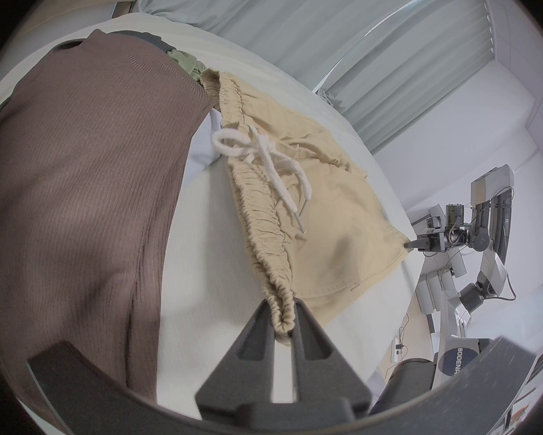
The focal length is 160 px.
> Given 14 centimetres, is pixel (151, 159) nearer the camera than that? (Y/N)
Y
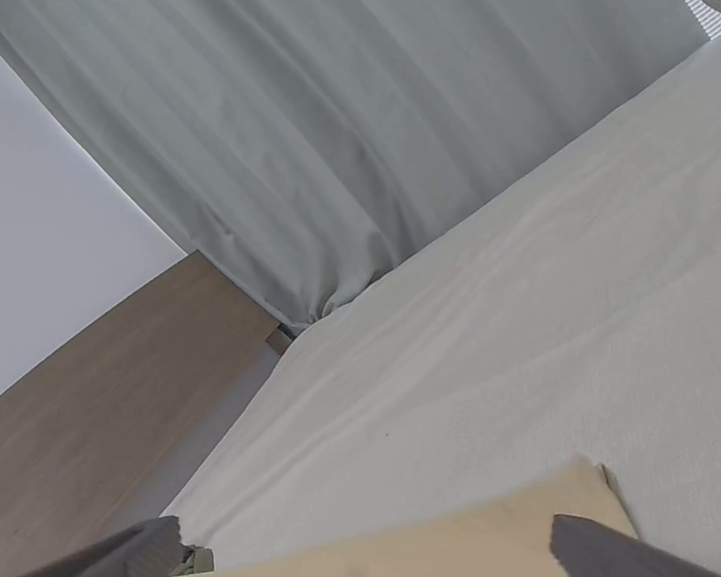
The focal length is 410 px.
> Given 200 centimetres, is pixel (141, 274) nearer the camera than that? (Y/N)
Y
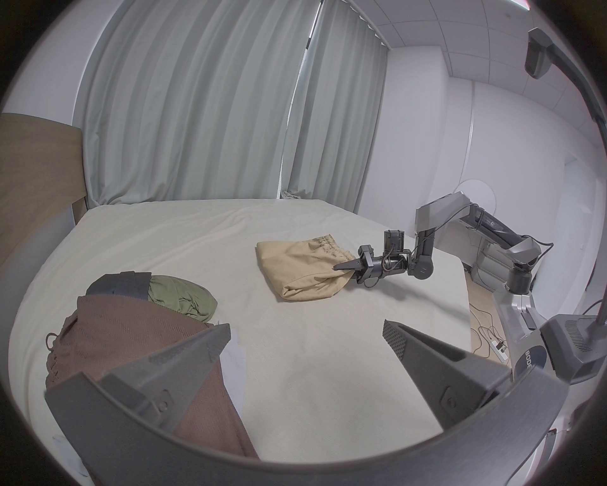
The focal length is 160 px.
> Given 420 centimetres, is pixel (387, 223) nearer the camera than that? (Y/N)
Y
